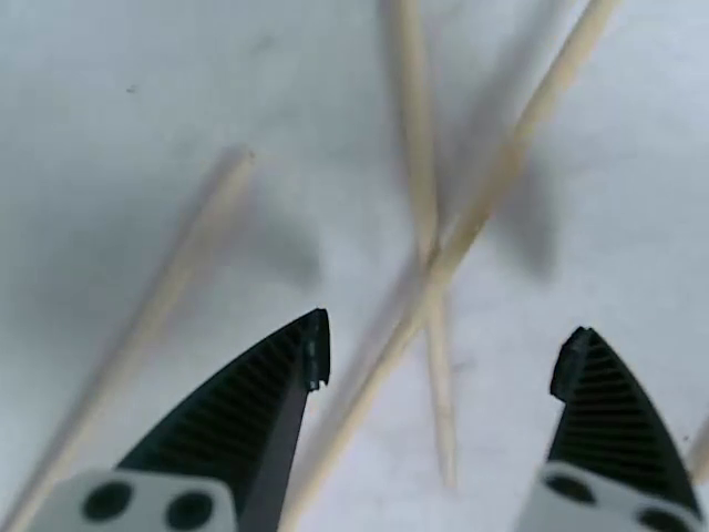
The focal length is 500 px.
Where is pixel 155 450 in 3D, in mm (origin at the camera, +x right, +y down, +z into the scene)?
(-33, 33, 87)

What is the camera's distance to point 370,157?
0.414ft

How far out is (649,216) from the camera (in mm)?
130

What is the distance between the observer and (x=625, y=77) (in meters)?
0.119

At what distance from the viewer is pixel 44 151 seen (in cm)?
12.4

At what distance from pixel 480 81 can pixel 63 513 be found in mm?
116

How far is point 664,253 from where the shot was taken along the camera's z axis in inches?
5.22

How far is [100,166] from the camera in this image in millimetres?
125

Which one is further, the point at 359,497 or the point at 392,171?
the point at 359,497

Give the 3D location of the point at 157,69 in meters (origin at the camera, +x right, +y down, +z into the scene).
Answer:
(-0.044, -0.044, 0.117)

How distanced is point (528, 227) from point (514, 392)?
5.0cm

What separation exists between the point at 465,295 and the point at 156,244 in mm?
83

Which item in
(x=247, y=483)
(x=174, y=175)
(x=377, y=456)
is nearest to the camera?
(x=247, y=483)

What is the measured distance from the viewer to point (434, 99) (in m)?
0.120

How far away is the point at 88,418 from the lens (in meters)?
0.151

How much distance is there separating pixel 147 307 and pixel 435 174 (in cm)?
8.5

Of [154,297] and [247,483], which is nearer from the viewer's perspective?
[247,483]

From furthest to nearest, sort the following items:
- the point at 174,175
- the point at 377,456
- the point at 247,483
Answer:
1. the point at 377,456
2. the point at 174,175
3. the point at 247,483

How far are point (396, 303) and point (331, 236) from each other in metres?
0.026

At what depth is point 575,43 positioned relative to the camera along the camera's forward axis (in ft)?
0.382

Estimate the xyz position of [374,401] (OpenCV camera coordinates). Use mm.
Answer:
(8, 42, 151)

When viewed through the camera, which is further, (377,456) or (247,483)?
(377,456)

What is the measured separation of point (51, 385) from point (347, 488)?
0.094m
